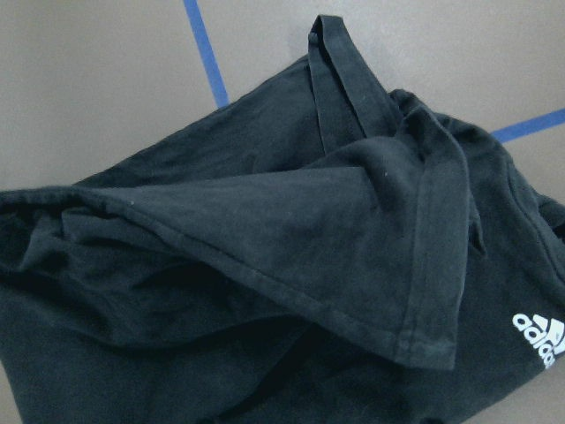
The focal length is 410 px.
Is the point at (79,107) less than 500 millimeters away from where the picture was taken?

Yes.

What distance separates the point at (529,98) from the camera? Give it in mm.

281

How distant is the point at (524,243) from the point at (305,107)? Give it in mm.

161

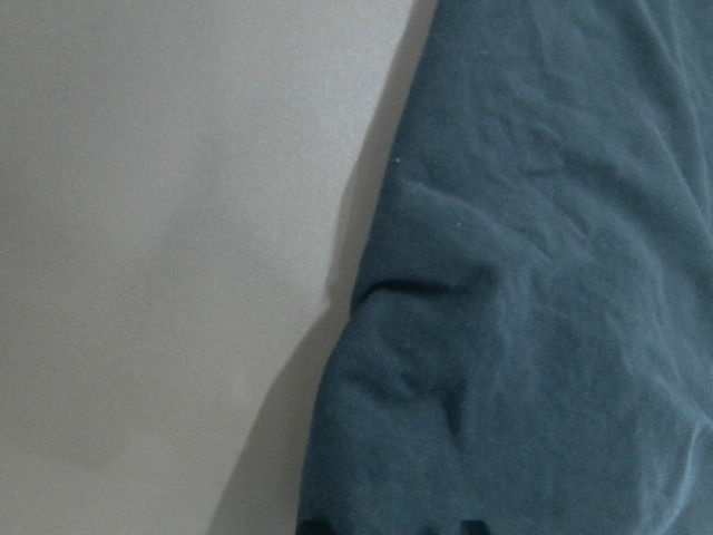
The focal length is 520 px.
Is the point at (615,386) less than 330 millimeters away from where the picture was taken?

Yes.

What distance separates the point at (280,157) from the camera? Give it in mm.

156

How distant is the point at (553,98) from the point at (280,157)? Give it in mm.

117

